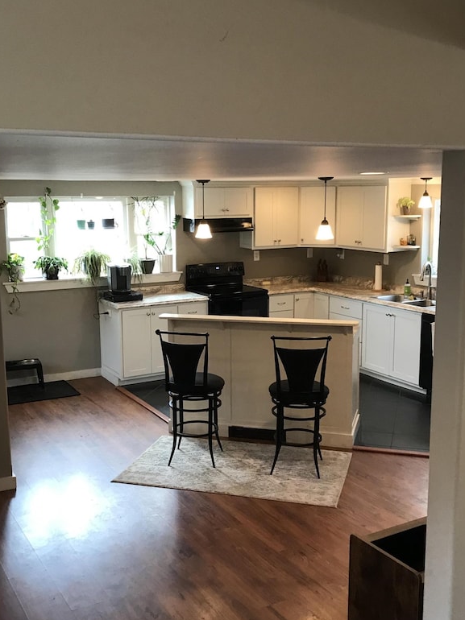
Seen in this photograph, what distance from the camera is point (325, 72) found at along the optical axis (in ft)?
5.69

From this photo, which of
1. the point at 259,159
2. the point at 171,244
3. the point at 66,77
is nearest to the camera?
the point at 66,77

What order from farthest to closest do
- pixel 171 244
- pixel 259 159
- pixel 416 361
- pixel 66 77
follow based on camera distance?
pixel 171 244, pixel 416 361, pixel 259 159, pixel 66 77

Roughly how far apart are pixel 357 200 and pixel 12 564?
5.51 meters

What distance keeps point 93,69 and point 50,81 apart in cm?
10

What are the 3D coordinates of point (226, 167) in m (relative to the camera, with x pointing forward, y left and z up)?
(3.10, 0.03, 0.68)

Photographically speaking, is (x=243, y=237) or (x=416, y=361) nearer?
(x=416, y=361)

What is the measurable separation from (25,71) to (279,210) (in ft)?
22.6

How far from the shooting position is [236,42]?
1.60 metres

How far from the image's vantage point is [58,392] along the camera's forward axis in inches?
271

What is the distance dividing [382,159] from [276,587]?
231 centimetres

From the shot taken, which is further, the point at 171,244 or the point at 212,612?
the point at 171,244

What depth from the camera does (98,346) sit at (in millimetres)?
7525

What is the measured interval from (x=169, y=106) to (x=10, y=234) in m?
5.87

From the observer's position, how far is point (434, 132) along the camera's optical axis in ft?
6.44

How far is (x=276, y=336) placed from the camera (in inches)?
212

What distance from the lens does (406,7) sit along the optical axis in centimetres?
184

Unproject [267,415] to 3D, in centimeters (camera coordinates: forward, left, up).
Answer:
(552, -29, -90)

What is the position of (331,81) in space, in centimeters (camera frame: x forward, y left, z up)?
(175, -26, 61)

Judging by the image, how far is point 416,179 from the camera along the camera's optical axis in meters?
7.34

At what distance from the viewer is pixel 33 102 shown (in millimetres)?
1372

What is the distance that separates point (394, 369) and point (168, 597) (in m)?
4.20
